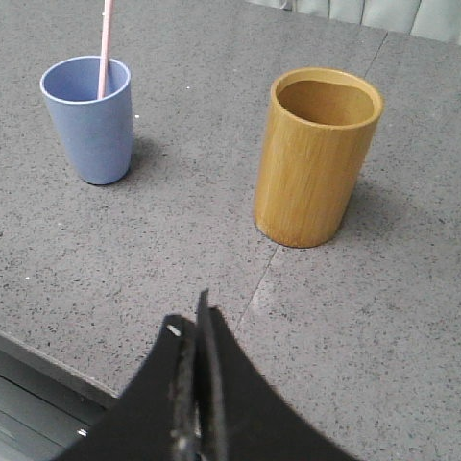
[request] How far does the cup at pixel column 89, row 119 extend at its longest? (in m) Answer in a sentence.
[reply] The longest visible dimension of the cup at pixel column 89, row 119 is 0.118 m.
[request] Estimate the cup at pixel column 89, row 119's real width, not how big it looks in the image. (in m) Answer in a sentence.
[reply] From the image, the width of the cup at pixel column 89, row 119 is estimated at 0.071 m.
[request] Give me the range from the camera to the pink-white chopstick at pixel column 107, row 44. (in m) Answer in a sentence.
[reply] Along the camera's viewing axis, the pink-white chopstick at pixel column 107, row 44 is 0.433 m out.
